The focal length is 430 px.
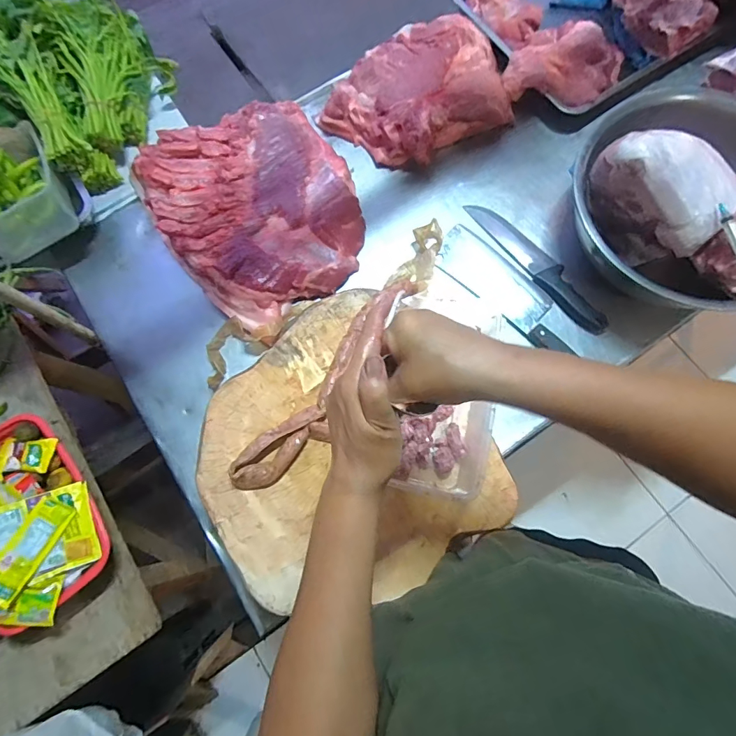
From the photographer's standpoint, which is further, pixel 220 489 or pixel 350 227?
pixel 350 227

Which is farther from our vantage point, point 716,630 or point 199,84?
point 199,84

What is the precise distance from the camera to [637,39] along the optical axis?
825mm

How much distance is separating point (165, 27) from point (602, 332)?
2236 mm

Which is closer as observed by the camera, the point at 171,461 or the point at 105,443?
the point at 171,461

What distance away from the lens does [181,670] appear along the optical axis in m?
1.066

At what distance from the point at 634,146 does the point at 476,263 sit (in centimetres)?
27.3

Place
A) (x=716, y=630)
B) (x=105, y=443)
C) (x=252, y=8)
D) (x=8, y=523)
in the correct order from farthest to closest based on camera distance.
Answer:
(x=252, y=8), (x=105, y=443), (x=8, y=523), (x=716, y=630)

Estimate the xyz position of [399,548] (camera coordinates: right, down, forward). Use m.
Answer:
(0.039, 0.229, 0.544)

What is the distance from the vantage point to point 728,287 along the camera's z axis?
1.953 ft

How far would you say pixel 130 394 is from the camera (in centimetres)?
69.8

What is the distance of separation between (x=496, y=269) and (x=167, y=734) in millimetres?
1288

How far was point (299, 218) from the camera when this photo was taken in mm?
737

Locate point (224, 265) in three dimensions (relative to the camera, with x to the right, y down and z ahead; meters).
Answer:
(-0.234, -0.168, 0.700)

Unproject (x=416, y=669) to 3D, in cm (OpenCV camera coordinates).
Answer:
(3.1, 19.4, 27.6)

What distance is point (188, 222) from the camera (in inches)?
28.47

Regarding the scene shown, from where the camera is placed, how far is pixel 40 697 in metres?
0.467

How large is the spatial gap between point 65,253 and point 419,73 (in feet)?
2.321

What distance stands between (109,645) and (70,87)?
90.8 cm

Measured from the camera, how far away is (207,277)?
0.711 m

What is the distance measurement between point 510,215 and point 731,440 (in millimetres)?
618

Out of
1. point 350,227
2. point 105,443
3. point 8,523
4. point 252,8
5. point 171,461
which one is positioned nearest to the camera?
point 8,523

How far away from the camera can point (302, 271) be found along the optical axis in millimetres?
713
